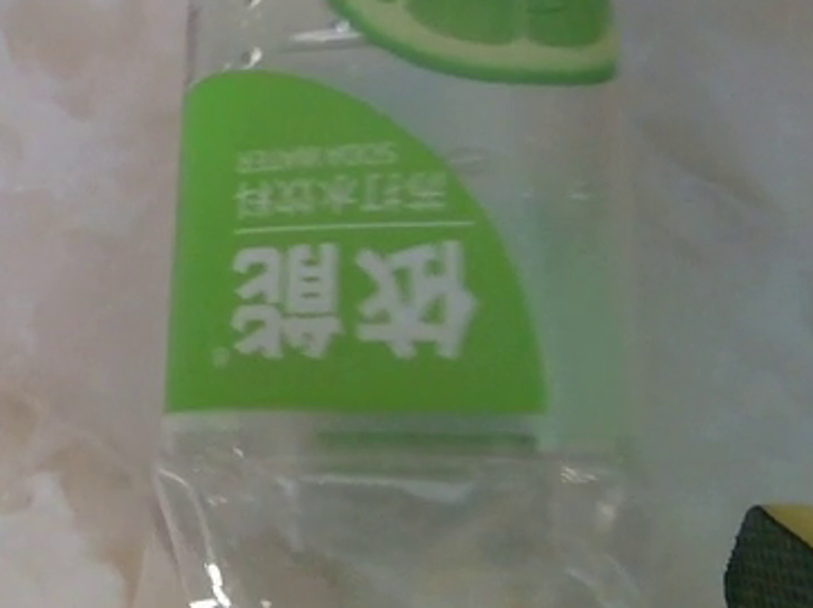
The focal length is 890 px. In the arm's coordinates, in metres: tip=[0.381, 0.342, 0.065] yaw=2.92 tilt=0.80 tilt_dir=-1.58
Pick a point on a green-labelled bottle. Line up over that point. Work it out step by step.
Green-labelled bottle: at (389, 234)
Spot straight below the gripper: (310, 550)
Gap right in the picture ≈ 0.011 m
Gap up in the picture ≈ 0.032 m
Picture right, in the arm's axes = (cos(yaw), sin(yaw)) = (cos(2.92), sin(2.92)) = (-0.976, 0.220)
Picture up, in the arm's axes = (-sin(yaw), cos(yaw)) = (-0.220, -0.976)
Move = gap right * picture right + gap up * picture up = 0.011 * (-0.976, 0.220) + 0.032 * (-0.220, -0.976) = (-0.018, -0.029) m
Goal = tip + move = (0.381, 0.342) + (-0.018, -0.029) = (0.363, 0.313) m
Distance to move = sqrt((-0.018)^2 + (-0.029)^2) = 0.034 m
Lined up already (within 0.02 m)? 0.034 >= 0.02, so no
